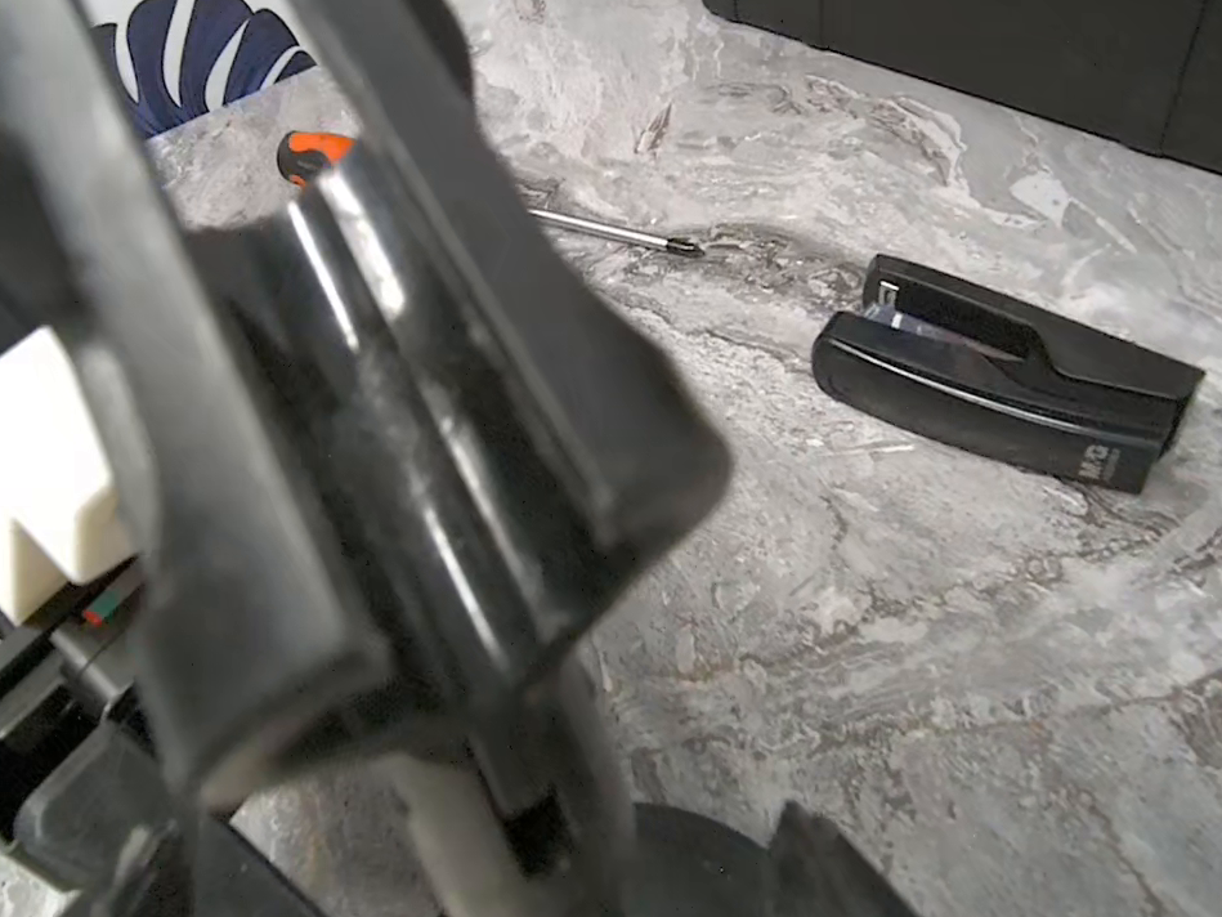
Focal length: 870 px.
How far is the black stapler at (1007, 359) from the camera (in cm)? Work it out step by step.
Actual span ≈ 4.9 cm
Edge pixels: (974, 451), (1028, 305)
Apparent span = √((1028 - 974)² + (451 - 305)²) = 156 px
Distance from the camera = focal length · actual span / apparent span = 870 · 4.9 / 156 = 27.3 cm
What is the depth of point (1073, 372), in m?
0.266
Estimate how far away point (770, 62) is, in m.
0.517
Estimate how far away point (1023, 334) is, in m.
0.283
